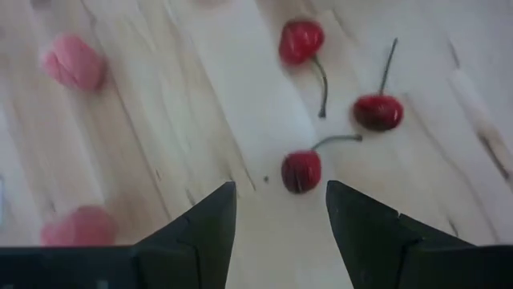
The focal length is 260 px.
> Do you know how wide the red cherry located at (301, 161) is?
Around 0.020 m
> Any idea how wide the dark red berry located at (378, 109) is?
Around 0.024 m
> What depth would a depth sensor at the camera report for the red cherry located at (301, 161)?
Around 0.131 m
